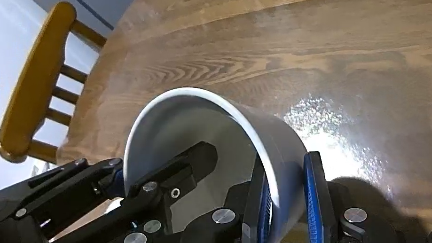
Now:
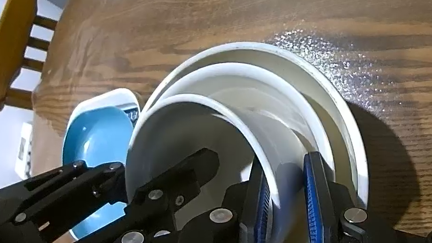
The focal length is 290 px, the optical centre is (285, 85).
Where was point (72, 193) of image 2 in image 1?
on the gripper
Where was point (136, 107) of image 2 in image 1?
hidden
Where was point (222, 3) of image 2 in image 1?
hidden
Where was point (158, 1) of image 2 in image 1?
hidden
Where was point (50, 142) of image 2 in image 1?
hidden
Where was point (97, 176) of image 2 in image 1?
on the gripper
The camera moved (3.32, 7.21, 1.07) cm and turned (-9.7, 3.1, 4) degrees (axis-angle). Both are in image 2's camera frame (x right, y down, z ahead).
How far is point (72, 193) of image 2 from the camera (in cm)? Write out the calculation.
Match in image 1: it moves with the camera, so can't triangulate
Depth ~ 10.5 cm
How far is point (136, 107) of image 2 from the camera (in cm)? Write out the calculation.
Match in image 1: hidden, so can't triangulate
Depth ~ 21.6 cm
